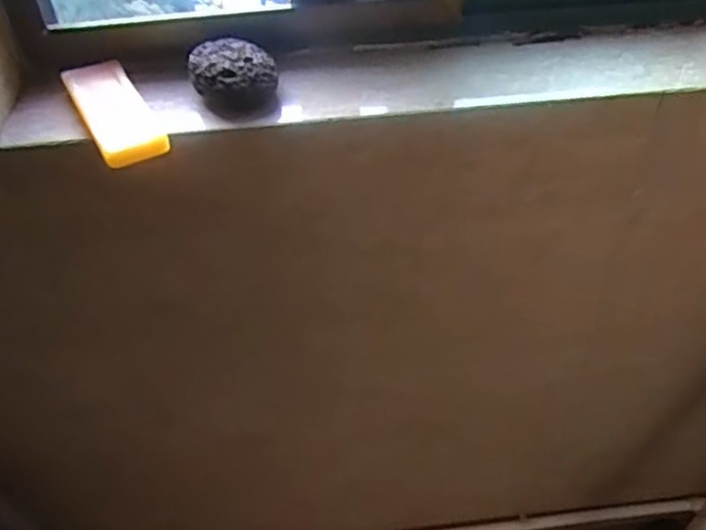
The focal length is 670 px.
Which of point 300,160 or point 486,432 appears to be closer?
point 300,160

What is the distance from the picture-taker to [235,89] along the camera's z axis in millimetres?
558

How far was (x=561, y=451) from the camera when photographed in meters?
1.117

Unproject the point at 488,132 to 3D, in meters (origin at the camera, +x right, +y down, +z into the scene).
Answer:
(0.123, -0.120, 0.602)

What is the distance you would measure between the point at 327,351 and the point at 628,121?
1.688 feet

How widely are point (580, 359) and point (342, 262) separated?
412mm

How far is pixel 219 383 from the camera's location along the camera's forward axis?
3.345ft

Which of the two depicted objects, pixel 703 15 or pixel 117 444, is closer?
pixel 703 15

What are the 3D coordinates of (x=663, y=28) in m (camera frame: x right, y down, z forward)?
(0.304, -0.232, 0.653)

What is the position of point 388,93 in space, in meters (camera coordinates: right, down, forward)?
(0.032, -0.154, 0.599)

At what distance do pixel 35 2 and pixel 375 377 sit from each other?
0.663 m

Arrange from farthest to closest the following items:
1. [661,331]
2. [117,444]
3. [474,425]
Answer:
[474,425] → [117,444] → [661,331]

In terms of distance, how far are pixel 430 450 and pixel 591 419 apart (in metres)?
0.268

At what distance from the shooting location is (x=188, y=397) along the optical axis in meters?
1.021

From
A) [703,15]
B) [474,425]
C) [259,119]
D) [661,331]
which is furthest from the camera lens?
[474,425]

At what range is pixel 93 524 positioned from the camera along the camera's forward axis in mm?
1026

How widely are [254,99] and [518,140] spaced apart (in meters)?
0.243

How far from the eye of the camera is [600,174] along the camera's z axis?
0.651 m

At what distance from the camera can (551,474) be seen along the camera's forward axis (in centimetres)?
115.5

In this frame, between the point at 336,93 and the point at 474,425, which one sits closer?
the point at 336,93

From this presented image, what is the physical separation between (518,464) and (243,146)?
32.16 inches

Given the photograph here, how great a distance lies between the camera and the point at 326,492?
118.4 centimetres

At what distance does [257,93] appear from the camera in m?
0.569
